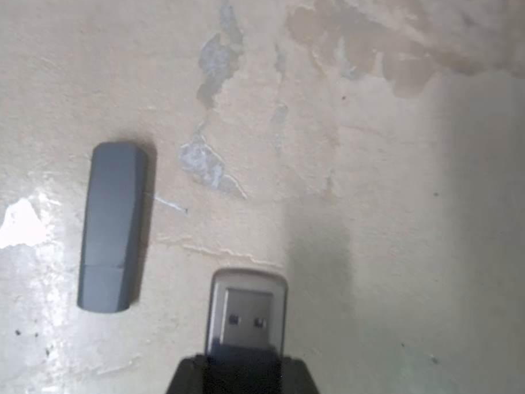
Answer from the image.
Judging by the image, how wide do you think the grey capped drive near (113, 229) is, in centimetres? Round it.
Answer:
around 2 cm
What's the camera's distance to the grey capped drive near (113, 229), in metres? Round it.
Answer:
around 0.14 m
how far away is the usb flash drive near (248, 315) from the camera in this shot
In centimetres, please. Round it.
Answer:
around 9 cm
